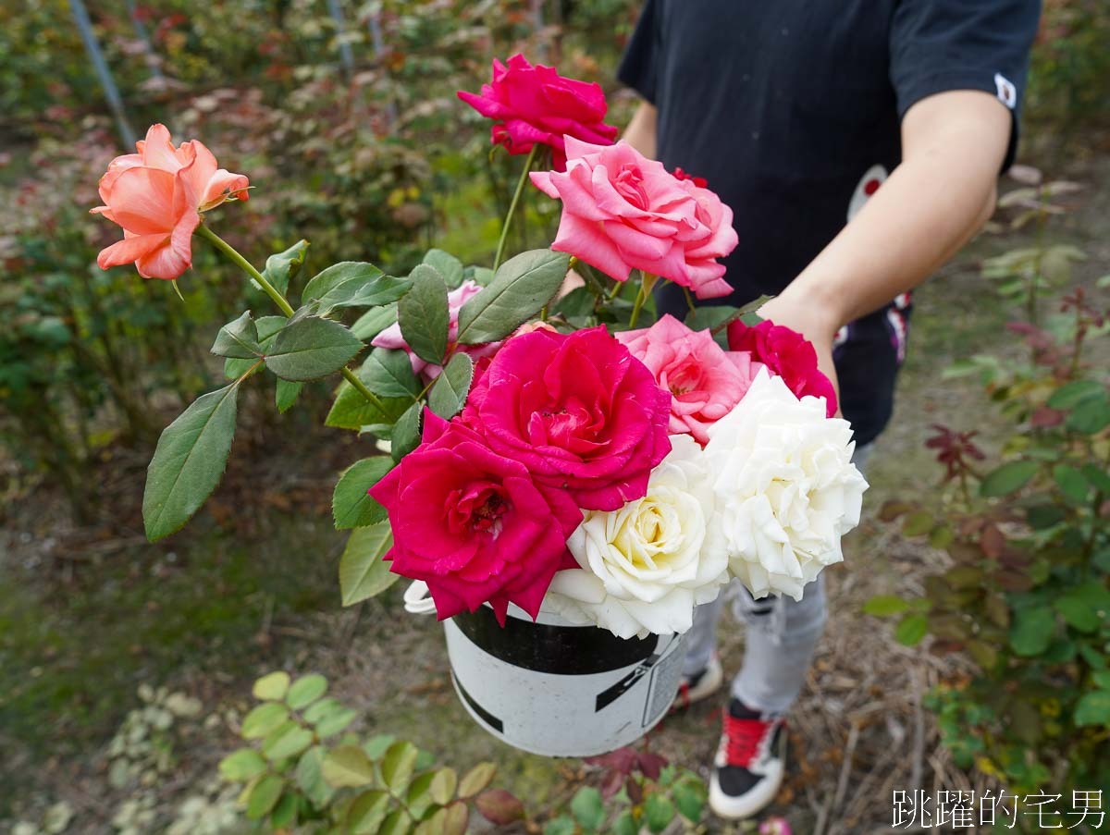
Operator: Tell me how wide the white rose at pixel (x=783, y=487) is. Give it in millimeters. A rough figure will do. Format: JSON
Robot: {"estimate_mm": 91}
Operator: How wide must the gripper open to fit around the sneaker at pixel (x=746, y=763), in millimeters? A rough figure will do. Format: JSON
Robot: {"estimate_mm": 96}
Operator: I'm wondering how far the white rose at pixel (x=783, y=487) is from the sneaker at pixel (x=746, y=763). Give it in millimeters. A rough figure will do. Format: JSON
Robot: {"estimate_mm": 971}
Operator: the gray jeans vs the white bucket, which is further away
Format: JSON
Robot: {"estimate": "gray jeans"}
Operator: Tell me the distance between the gray jeans at pixel (x=767, y=637) and the rose bouquet at pixel (x=526, y=388). Give it in millimeters. A rough figure will do. Format: JSON
Robot: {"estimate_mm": 854}
Operator: I need the length of the white rose at pixel (x=783, y=487). Give it in millimeters. A rough figure will do. Format: JSON
Robot: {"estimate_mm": 132}
